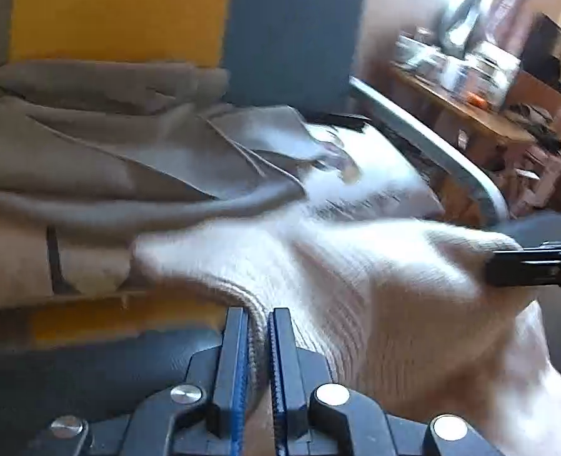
Would you say the spot at 395,343 sits under 80 mm away from the camera? no
Camera-to-spot at 102,437 range? (Unit: millimeters) Leave out the unit. 65
How far back from the lens is the spot at 467,16? (Unit: millimeters) Leave out the unit. 1244
